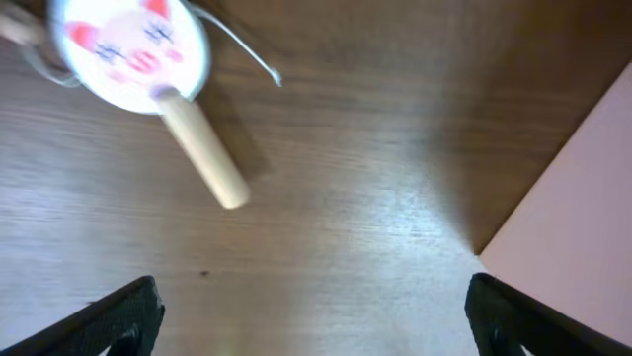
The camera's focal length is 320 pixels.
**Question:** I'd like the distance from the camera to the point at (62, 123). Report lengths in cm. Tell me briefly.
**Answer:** Approximately 13.7 centimetres.

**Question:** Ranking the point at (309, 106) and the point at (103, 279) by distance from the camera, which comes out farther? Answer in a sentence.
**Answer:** The point at (103, 279) is farther.

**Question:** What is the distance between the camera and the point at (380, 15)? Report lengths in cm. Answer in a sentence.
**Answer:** The depth is 13.2 centimetres.

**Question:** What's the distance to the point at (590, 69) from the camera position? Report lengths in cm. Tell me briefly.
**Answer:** 15.8 centimetres, roughly.

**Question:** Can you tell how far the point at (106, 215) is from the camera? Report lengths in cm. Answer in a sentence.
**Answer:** Its depth is about 16.6 centimetres.

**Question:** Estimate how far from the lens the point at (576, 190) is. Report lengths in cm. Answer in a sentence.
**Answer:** I'd estimate 16.9 centimetres.

